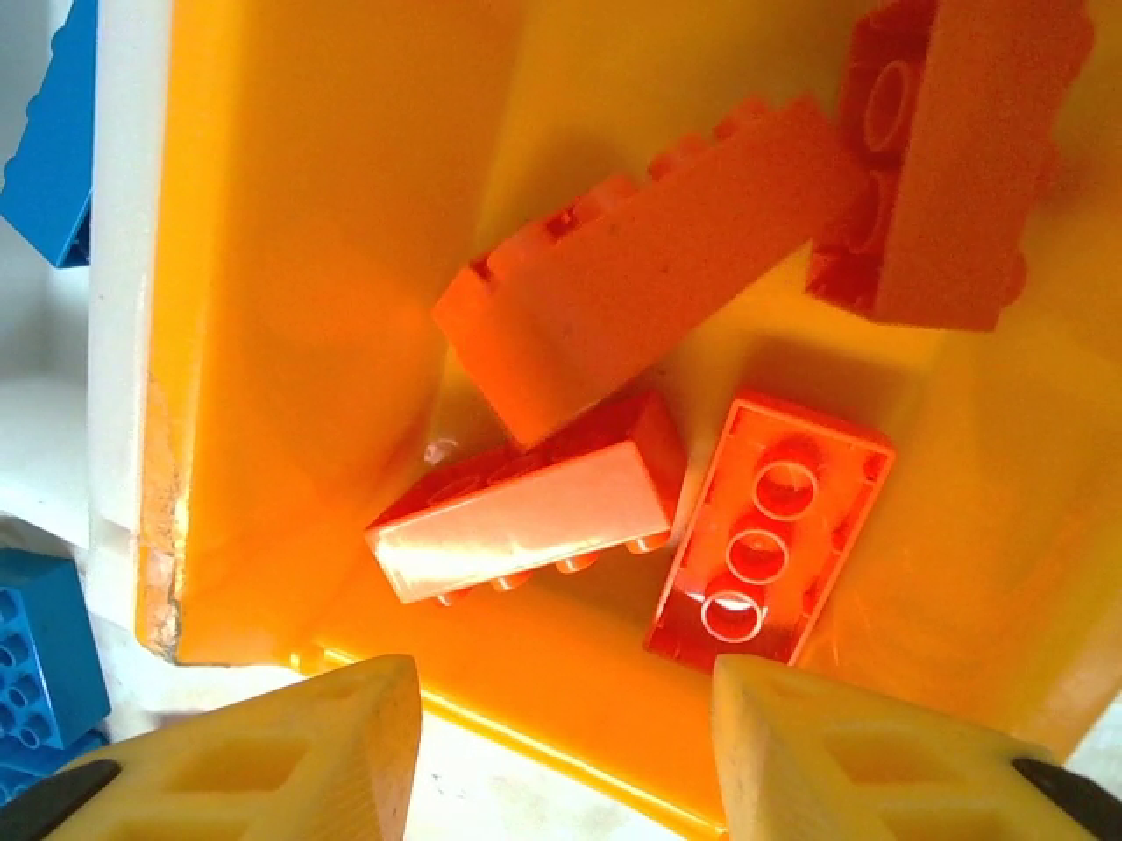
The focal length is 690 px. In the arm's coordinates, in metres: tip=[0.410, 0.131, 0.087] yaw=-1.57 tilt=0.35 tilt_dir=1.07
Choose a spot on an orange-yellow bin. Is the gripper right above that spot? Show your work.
Orange-yellow bin: pixel (298, 263)
Where the gripper would land: (630, 558)
Gap right in the picture ≈ -0.043 m
Gap up in the picture ≈ 0.056 m
Picture right, in the arm's axes = (cos(yaw), sin(yaw)) = (cos(-1.57), sin(-1.57)) = (0.001, -1.000)
Picture up, in the arm's axes = (-sin(yaw), cos(yaw)) = (1.000, 0.001)
Move = gap right × picture right + gap up × picture up = -0.043 × (0.001, -1.000) + 0.056 × (1.000, 0.001) = (0.056, 0.043) m
Target = tip + move = (0.410, 0.131) + (0.056, 0.043) = (0.466, 0.174) m
Distance to move = √(0.056² + 0.043²) = 0.071 m
Lined up (within 0.02 m)? 0.071 ≥ 0.02, so no
